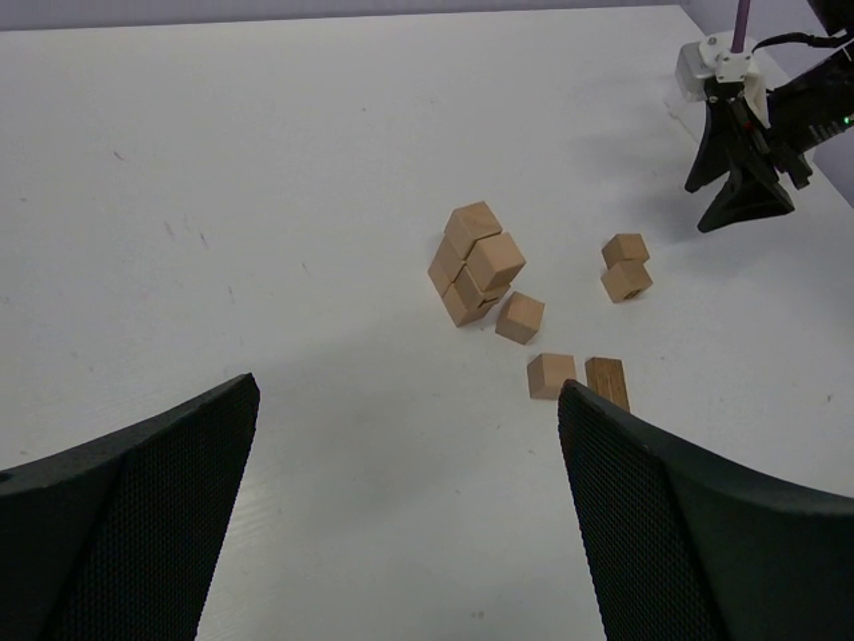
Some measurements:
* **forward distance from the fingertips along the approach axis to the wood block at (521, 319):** 205 millimetres
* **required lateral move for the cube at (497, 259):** right
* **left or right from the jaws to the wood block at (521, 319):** right
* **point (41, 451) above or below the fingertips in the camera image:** below
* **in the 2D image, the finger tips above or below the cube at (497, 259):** below
